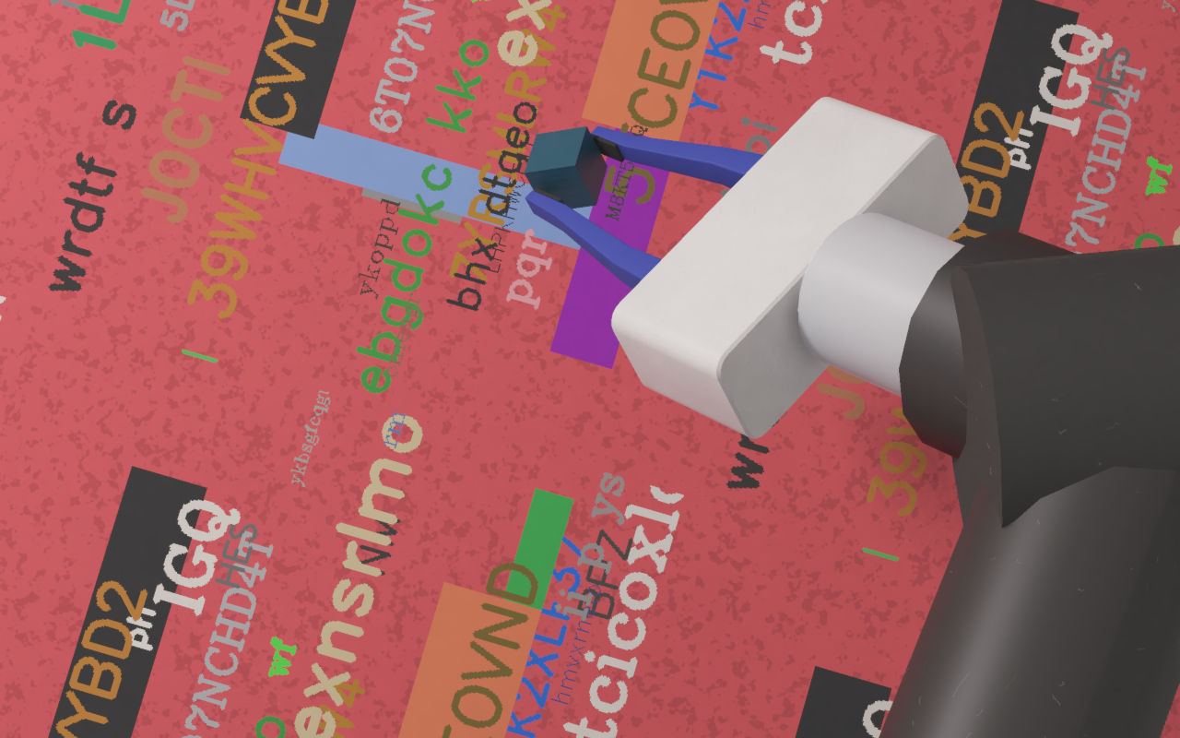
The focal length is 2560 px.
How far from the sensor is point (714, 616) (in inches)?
45.50

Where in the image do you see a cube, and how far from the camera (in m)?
[567,166], 0.998 m

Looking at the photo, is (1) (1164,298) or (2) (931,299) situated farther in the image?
(2) (931,299)

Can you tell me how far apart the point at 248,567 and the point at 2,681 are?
121 mm

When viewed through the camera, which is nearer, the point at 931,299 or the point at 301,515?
the point at 931,299

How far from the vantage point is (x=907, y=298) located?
2.805ft

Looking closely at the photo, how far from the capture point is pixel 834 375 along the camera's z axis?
45.92 inches

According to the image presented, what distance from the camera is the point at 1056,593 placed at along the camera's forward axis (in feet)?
2.48

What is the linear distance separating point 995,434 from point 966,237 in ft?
1.35

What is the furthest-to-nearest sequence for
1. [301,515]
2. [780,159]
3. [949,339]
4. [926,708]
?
[301,515] > [780,159] > [949,339] > [926,708]

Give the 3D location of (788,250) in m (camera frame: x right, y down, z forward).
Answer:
(0.070, -0.042, 0.900)

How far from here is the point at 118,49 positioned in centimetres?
118.2

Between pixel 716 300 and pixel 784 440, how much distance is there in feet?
0.91

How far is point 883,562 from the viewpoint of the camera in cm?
115.8

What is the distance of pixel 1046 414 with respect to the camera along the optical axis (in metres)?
0.77

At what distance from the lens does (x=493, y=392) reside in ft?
3.83

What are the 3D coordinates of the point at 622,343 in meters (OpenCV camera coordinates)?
(0.012, -0.009, 0.921)
